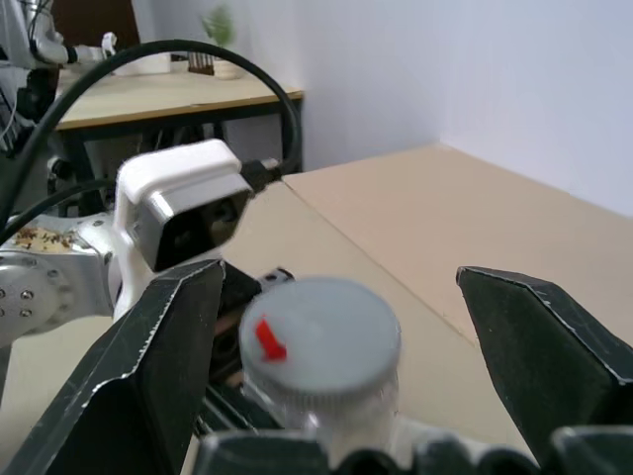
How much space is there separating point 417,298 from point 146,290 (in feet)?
1.311

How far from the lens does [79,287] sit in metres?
0.230

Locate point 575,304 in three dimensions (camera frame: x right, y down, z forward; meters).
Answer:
(0.049, 0.012, 0.070)

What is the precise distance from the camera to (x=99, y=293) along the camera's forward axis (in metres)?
0.233

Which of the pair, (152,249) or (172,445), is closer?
(172,445)

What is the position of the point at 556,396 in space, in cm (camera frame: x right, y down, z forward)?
(4.3, 2.8, 6.7)

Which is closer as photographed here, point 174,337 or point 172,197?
point 174,337

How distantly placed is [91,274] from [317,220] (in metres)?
0.401

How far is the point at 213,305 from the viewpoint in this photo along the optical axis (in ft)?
0.307

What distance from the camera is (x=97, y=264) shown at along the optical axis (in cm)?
22.1

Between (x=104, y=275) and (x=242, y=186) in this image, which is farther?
(x=104, y=275)

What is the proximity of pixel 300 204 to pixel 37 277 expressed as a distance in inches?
17.89

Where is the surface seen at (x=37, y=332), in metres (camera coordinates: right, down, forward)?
(-0.167, 0.058, 0.236)

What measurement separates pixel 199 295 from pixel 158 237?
65 mm

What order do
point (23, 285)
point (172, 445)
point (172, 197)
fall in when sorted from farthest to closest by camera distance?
1. point (23, 285)
2. point (172, 197)
3. point (172, 445)

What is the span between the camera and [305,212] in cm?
61.9

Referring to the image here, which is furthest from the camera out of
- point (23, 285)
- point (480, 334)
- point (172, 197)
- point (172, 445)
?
point (23, 285)

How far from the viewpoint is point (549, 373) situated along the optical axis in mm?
69

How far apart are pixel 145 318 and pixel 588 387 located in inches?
2.88

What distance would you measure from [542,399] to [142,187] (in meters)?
0.128

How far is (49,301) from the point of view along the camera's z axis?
0.228 m

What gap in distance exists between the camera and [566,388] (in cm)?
6.5

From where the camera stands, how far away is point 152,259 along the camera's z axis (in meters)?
0.150
